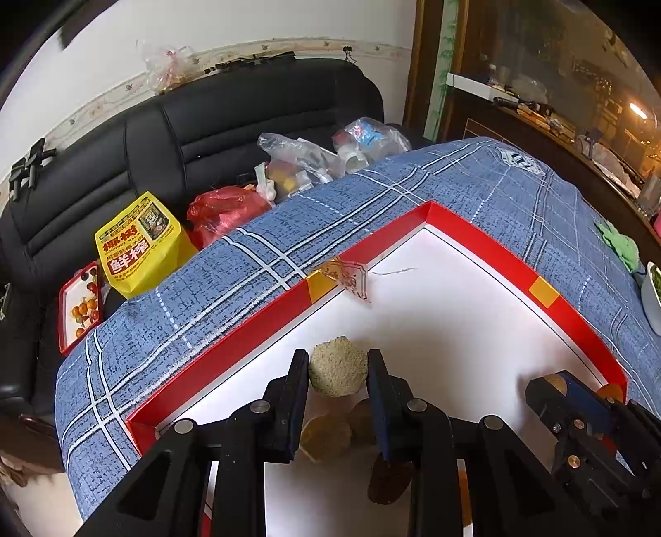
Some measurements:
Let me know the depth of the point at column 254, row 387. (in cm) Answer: It's roughly 12.6cm from the lens.
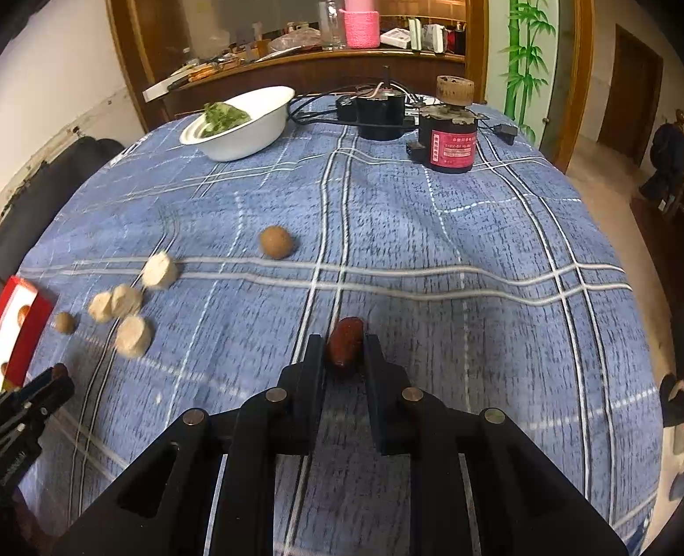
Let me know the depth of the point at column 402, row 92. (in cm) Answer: It's roughly 24.9cm from the lens.
